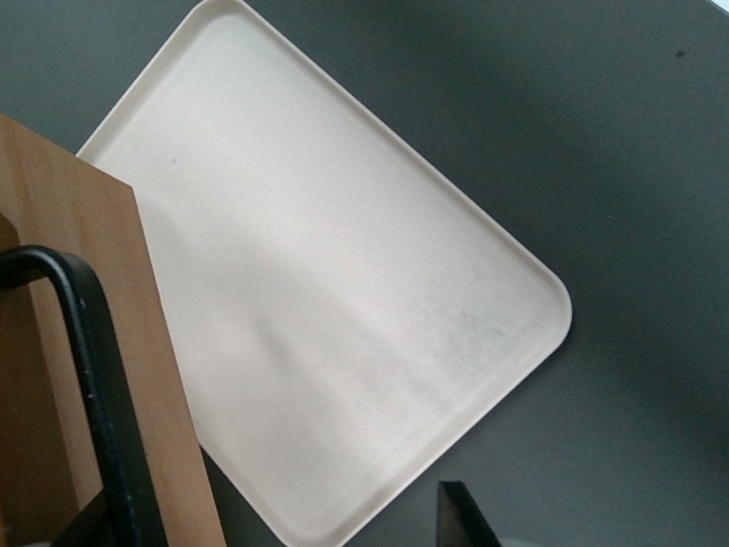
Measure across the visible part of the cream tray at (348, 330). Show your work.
Real size ≈ 38.6 cm
Opposite edges: (125, 92), (452, 445)
Size in the image = √((452 − 125)² + (445 − 92)²) = 481 px
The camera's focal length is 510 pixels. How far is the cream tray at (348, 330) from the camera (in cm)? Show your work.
Depth = focal length × real size ÷ size in the image = 510 × 38.6 ÷ 481 = 40.9 cm
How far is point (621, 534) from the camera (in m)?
0.33
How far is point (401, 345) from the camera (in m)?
0.37
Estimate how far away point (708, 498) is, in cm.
31.4
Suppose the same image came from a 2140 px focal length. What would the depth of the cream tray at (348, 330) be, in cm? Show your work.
Depth = focal length × real size ÷ size in the image = 2140 × 38.6 ÷ 481 = 171.7 cm
